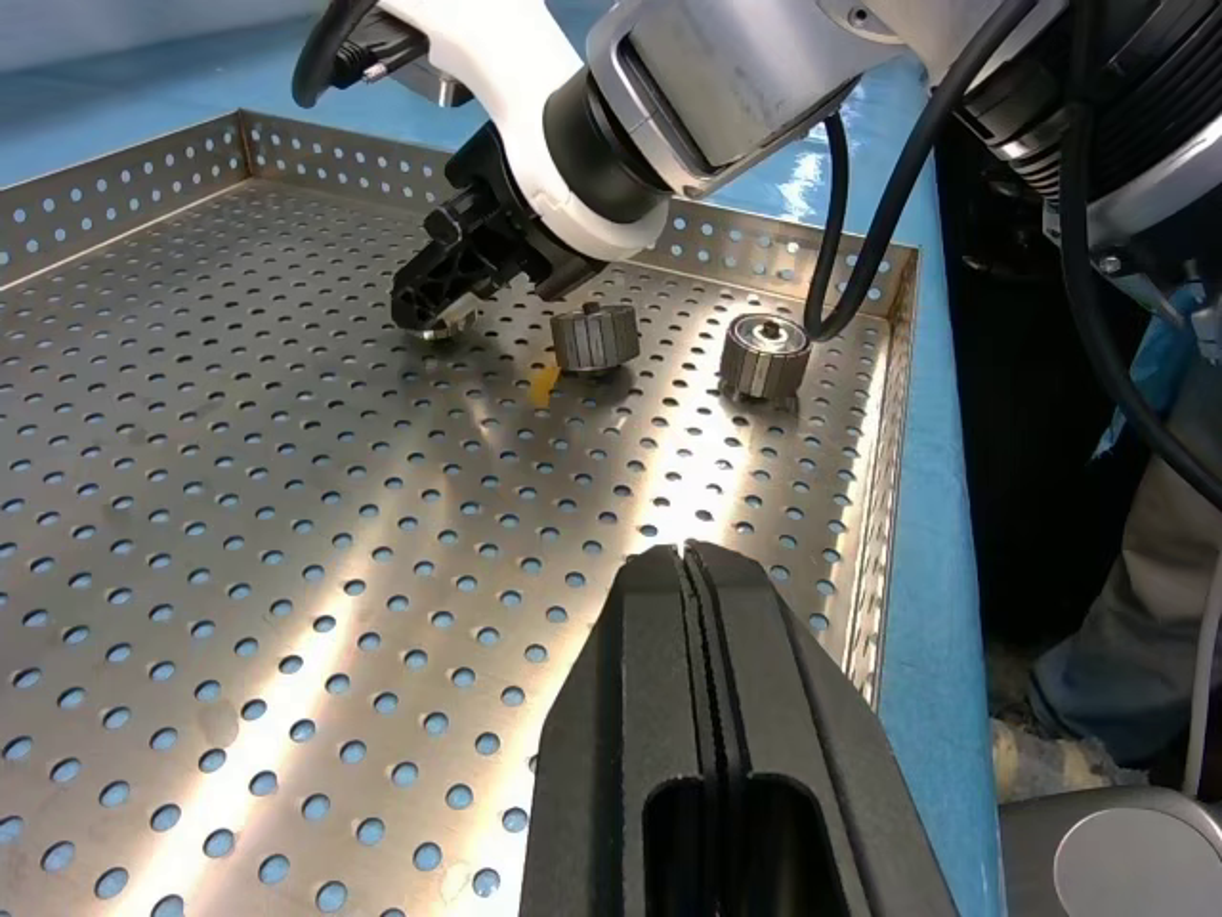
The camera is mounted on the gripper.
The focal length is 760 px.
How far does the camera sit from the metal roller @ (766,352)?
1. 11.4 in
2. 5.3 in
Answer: 1
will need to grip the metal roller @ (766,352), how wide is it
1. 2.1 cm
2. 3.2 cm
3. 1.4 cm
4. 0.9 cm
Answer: 2
